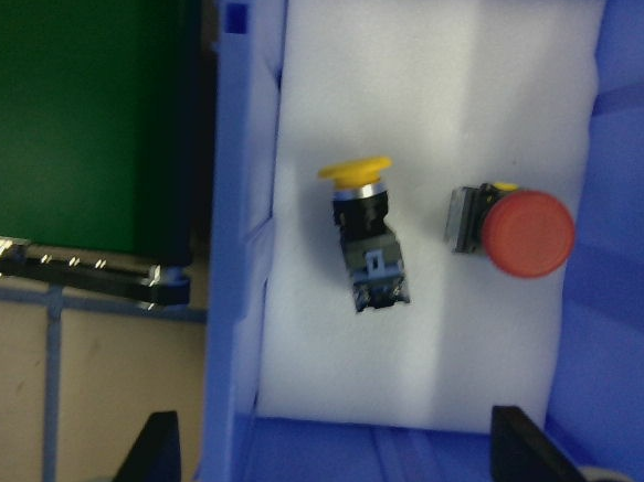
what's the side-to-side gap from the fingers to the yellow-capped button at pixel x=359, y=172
2 centimetres to the right
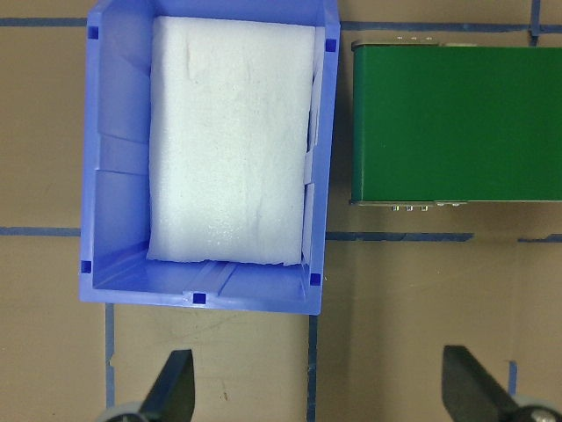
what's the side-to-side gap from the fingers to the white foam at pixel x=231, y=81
7 centimetres to the left
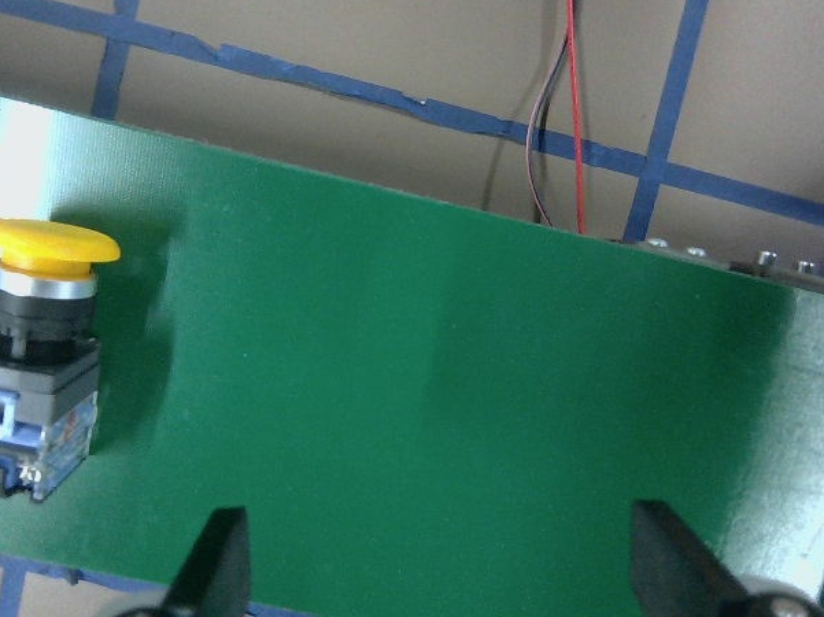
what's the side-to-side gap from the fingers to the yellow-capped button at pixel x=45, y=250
11 centimetres to the left
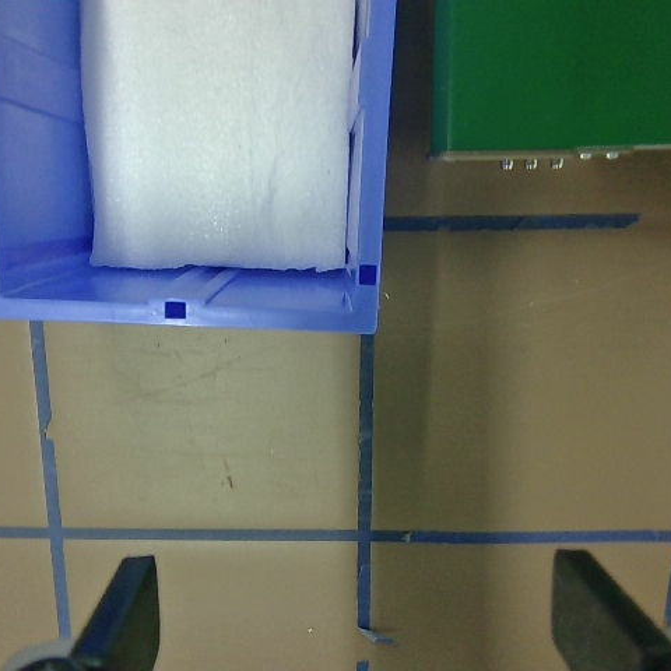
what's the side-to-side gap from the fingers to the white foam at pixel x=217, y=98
7 centimetres to the left
